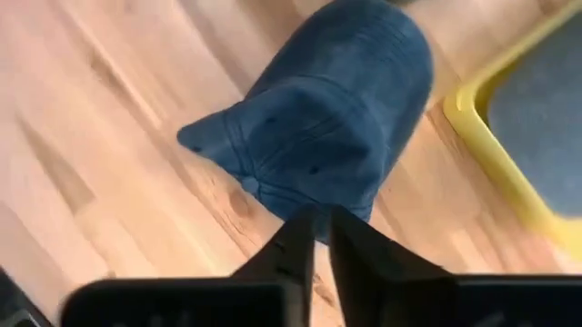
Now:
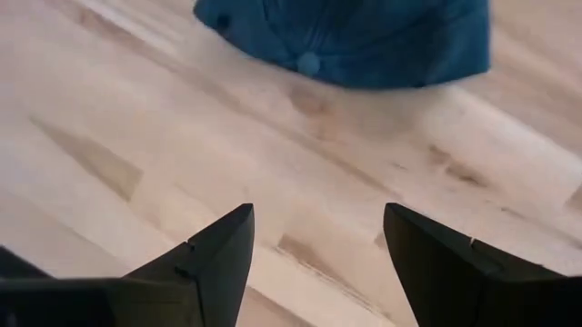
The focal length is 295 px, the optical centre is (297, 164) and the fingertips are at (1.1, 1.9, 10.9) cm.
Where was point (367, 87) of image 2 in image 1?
[281, 217]
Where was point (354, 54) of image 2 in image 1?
[281, 191]
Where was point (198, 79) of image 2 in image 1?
[169, 153]
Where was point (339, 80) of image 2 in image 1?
[266, 204]
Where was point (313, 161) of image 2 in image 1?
[227, 244]
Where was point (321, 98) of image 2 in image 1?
[250, 206]
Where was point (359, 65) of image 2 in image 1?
[282, 200]
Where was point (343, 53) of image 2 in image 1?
[275, 186]
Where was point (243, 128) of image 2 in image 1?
[187, 201]
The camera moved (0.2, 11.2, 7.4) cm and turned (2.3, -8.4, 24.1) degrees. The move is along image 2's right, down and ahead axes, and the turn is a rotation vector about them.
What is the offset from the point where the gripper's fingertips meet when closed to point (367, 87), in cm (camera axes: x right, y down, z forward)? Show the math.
In image 1: (281, 217)
Lens distortion: small
Without the rotation = (281, 217) rotated by (-2.3, 8.4, -24.1) degrees = (349, 222)
Disparity in y = 222 - 87 = 135 px
Pixels from centre = 222 - 164 = 58 px
Depth = (focal length · move down - pixels from centre · move ahead) / disparity = (295 · 11.2 - 58 · 7.4) / 135 = (3304 - 429.2) / 135 = 2874.8 / 135 = 21.3 cm
Right of the camera = (x - centre x) · depth / focal length = (367 - 297) · 21.3 / 295 = 5.1 cm
Down from the camera = (y - centre y) · depth / focal length = (87 - 164) · 21.3 / 295 = -5.6 cm
From the fingertips = (right, down, depth) - fingertips = (5.1, -5.6, 21.3) - (1.1, 1.9, 10.9) = (4.0, -7.5, 10.4) cm
Between the fingers? no
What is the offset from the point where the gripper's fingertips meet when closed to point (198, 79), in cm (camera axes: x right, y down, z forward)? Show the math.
In image 1: (169, 153)
Lens distortion: small
Without the rotation = (169, 153) rotated by (-2.3, 8.4, -24.1) degrees = (225, 207)
Disparity in y = 207 - 79 = 128 px
Pixels from centre = 207 - 164 = 43 px
Depth = (focal length · move down - pixels from centre · move ahead) / disparity = (295 · 11.2 - 43 · 7.4) / 128 = (3304 - 318.2) / 128 = 2985.8 / 128 = 23.3 cm
Right of the camera = (x - centre x) · depth / focal length = (198 - 297) · 23.3 / 295 = -7.8 cm
Down from the camera = (y - centre y) · depth / focal length = (79 - 164) · 23.3 / 295 = -6.7 cm
From the fingertips = (right, down, depth) - fingertips = (-7.8, -6.7, 23.3) - (1.1, 1.9, 10.9) = (-8.9, -8.6, 12.4) cm
Between the fingers? no
